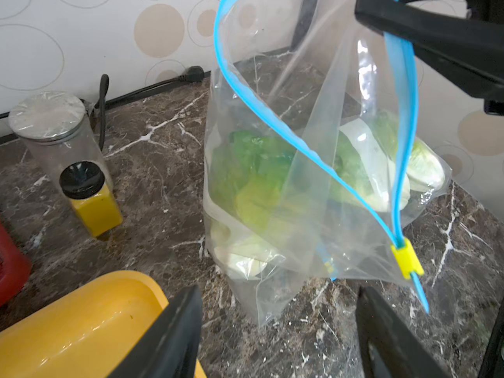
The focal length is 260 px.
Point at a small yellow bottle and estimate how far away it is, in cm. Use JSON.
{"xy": [84, 186], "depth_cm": 30.2}
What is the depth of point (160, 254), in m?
0.376
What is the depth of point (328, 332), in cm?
36.5
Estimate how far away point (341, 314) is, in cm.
38.2
